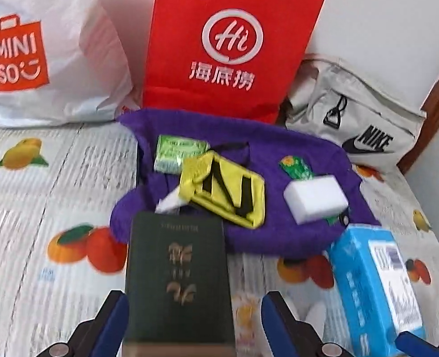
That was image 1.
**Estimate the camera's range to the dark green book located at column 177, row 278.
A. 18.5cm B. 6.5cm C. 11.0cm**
A

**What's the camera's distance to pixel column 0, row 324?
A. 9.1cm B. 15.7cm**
B

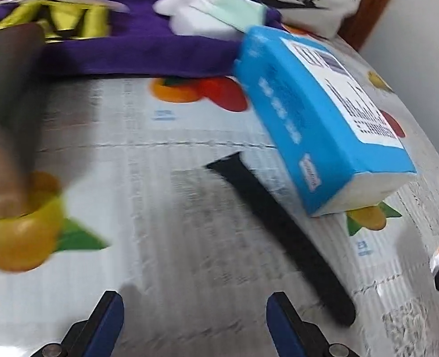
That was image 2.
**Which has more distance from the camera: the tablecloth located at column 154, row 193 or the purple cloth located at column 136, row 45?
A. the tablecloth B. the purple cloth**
B

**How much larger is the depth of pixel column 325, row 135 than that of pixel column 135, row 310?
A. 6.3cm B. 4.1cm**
B

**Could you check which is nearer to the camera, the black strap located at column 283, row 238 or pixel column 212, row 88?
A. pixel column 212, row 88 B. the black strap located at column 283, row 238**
B

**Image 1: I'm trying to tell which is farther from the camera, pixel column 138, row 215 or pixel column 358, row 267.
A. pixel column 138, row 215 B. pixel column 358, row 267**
B

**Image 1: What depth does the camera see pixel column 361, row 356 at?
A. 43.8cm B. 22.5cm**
B

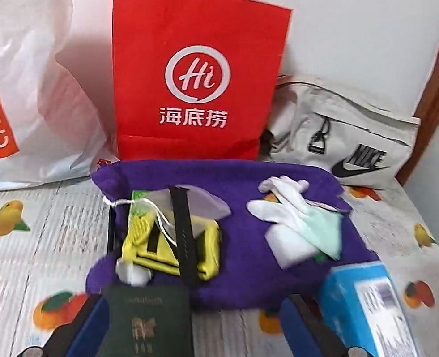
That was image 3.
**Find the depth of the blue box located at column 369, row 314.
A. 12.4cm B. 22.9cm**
B

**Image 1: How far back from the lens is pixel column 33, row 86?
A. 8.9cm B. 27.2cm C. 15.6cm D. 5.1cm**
B

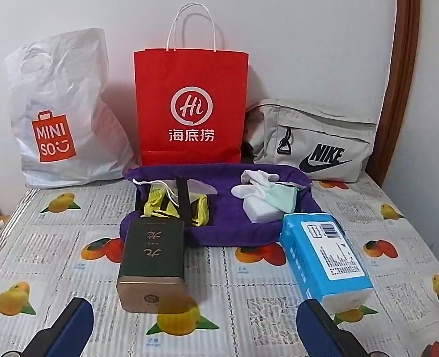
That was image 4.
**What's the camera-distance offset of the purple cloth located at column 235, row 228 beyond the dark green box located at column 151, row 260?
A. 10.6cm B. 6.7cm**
A

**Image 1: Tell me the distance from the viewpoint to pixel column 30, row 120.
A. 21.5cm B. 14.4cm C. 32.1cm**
C

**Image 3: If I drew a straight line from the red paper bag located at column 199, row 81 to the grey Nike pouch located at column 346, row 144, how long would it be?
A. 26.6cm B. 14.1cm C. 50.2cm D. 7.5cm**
A

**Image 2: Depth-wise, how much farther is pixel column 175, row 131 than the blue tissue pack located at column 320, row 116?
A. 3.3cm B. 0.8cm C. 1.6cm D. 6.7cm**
A

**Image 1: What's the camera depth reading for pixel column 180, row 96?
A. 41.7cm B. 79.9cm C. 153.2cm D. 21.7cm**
A

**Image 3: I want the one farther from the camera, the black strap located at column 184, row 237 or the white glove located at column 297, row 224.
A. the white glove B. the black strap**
A

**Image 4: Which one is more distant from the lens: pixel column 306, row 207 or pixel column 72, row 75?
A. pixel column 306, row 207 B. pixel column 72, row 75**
A

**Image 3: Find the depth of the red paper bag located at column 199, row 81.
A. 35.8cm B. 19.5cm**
A

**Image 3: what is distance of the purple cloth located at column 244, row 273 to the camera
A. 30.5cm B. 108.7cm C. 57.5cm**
A

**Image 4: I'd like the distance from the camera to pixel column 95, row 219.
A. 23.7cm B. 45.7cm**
B

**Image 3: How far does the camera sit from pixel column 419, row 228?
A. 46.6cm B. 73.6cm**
A

